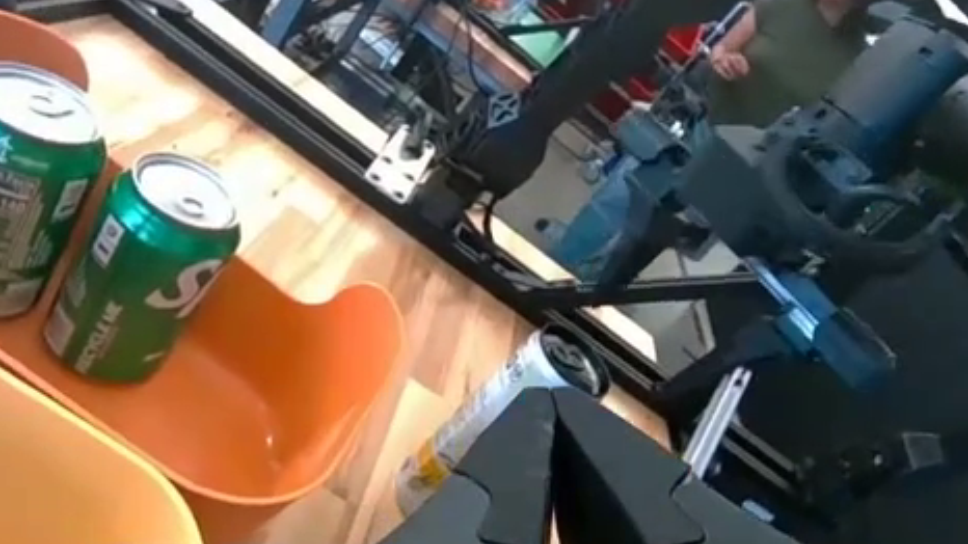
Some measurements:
Query: What's your best estimate of how long the green can at (x=163, y=243) is? (in metres) A rough figure will do.
Result: 0.13 m
Query: Tell me the distance from the viewpoint to the green can at (x=163, y=243). (in metres) A rough figure will do.
Result: 0.31 m
Query: How far is the green can at (x=163, y=243) from the silver soda can at (x=555, y=362)? (in metres) A rough figure will do.
Result: 0.21 m
